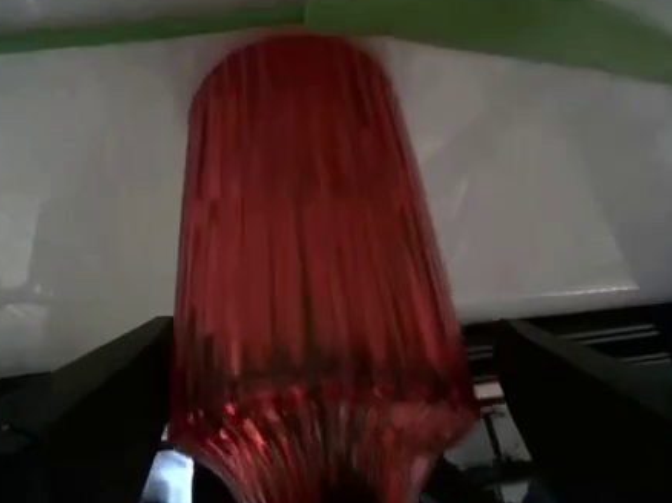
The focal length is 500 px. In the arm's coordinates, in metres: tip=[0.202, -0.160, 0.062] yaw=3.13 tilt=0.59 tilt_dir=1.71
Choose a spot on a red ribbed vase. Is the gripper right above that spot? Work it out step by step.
Red ribbed vase: pixel (304, 269)
Where the gripper would land: (311, 144)
Offset right in the picture ≈ -0.009 m
Offset up in the picture ≈ 0.029 m (as if seen from straight overhead; perspective puts the point's pixel below the landing spot)
Picture right, in the arm's axes = (cos(yaw), sin(yaw)) = (cos(3.13), sin(3.13)) = (-1.000, 0.012)
Picture up, in the arm's axes = (-sin(yaw), cos(yaw)) = (-0.012, -1.000)
Move = offset right · picture right + offset up · picture up = -0.009 · (-1.000, 0.012) + 0.029 · (-0.012, -1.000) = (0.009, -0.029) m
Target = tip + move = (0.202, -0.160) + (0.009, -0.029) = (0.211, -0.189) m
Length of the move = √(0.009² + (-0.029)²) = 0.030 m
Lined up (within 0.02 m)? 0.030 ≥ 0.02, so no
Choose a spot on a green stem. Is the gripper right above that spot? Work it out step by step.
Green stem: pixel (52, 40)
Where the gripper would land: (311, 144)
Offset right in the picture ≈ -0.061 m
Offset up in the picture ≈ 0.038 m
Picture right, in the arm's axes = (cos(yaw), sin(yaw)) = (cos(3.13), sin(3.13)) = (-1.000, 0.012)
Picture up, in the arm's axes = (-sin(yaw), cos(yaw)) = (-0.012, -1.000)
Move = offset right · picture right + offset up · picture up = -0.061 · (-1.000, 0.012) + 0.038 · (-0.012, -1.000) = (0.061, -0.039) m
Target = tip + move = (0.202, -0.160) + (0.061, -0.039) = (0.263, -0.199) m
Length of the move = √(0.061² + (-0.039)²) = 0.072 m
Lined up (within 0.02 m)? 0.072 ≥ 0.02, so no
